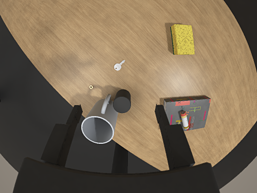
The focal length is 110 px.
* **fingers to the cylinder forward along the gripper's axis (metres):** 0.12
* **jaw tips to the battery forward along the gripper's axis (metres):** 0.11
* **finger-to-mug gap (metres):** 0.23
* **gap fingertips the key (metres):** 0.21
